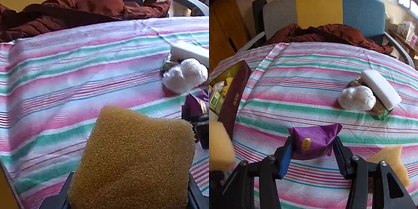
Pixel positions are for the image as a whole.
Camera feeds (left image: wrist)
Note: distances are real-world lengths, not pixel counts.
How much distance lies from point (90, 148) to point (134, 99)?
206mm

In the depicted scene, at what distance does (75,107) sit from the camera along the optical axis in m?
0.28

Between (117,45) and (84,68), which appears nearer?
(84,68)

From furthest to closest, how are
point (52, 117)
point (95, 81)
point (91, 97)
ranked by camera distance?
point (95, 81)
point (91, 97)
point (52, 117)

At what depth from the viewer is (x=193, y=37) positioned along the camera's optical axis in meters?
0.46

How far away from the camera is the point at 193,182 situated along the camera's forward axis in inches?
3.81

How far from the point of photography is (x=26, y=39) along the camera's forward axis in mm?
447

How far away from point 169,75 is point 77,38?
22.0 centimetres

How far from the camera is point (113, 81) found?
329 millimetres

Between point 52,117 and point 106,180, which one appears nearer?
point 106,180

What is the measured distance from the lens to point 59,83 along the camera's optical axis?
12.70 inches

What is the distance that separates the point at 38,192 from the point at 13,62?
26.9cm

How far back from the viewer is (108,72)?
345 mm

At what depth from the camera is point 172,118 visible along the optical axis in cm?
27.2

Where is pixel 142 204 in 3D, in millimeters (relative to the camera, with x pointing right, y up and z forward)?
(16, -43, 86)

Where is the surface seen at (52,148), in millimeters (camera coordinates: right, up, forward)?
(-58, -48, 234)

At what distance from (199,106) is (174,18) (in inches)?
16.49
